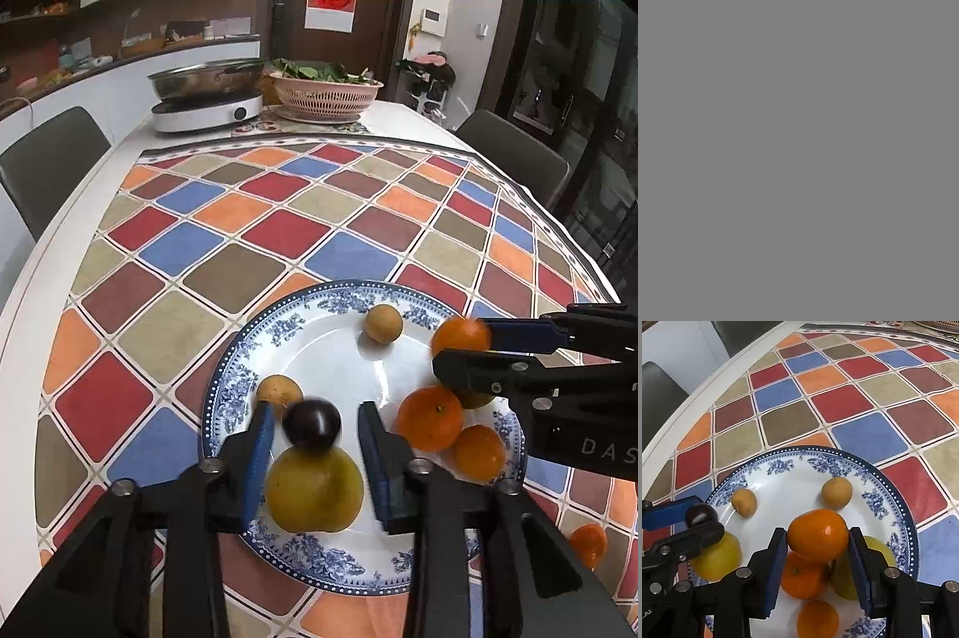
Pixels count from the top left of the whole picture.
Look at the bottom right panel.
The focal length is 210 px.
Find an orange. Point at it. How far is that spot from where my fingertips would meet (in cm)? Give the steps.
Where the fingertips would meet: pixel (818, 535), depth ≈ 12.9 cm
Orange: pixel (818, 535), depth ≈ 10.8 cm
Forward = object depth - fingertip depth = 10.8 - 12.9 = -2.1 cm
Right of the fingertips ≈ 0.0 cm
Down from the fingertips ≈ -0.6 cm
Total distance = √(forward² + right² + down²) = √((-2.1)² + 0.0² + (-0.6)²) = 2.2 cm
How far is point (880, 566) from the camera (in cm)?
8.4
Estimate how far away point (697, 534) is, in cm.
11.6
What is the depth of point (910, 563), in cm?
14.3
